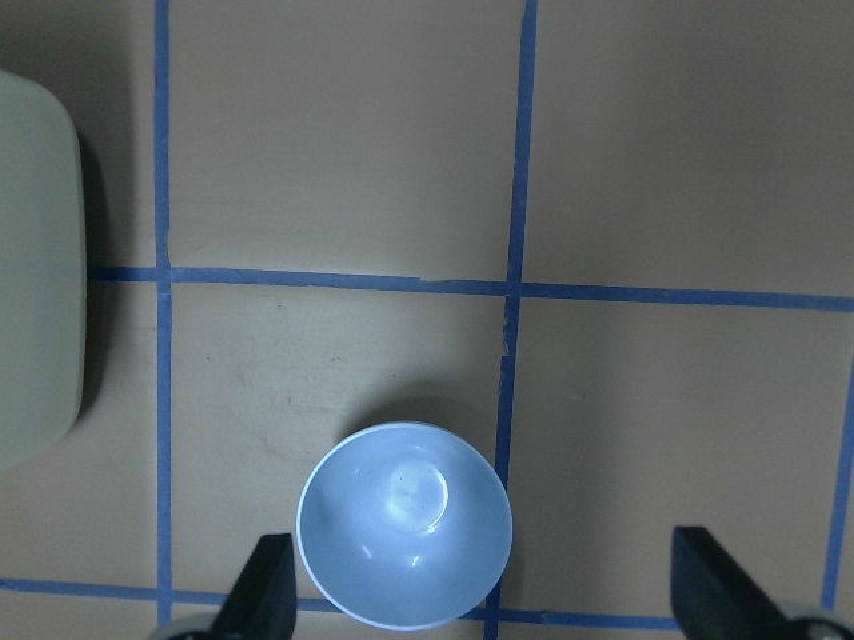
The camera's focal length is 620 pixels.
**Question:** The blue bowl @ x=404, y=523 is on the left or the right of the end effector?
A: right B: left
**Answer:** B

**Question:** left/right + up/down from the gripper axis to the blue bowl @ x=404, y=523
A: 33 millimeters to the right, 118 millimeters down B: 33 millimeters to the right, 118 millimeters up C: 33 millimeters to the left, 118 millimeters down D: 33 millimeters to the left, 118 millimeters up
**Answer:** C

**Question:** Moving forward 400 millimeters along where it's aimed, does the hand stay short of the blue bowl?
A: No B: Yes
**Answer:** A

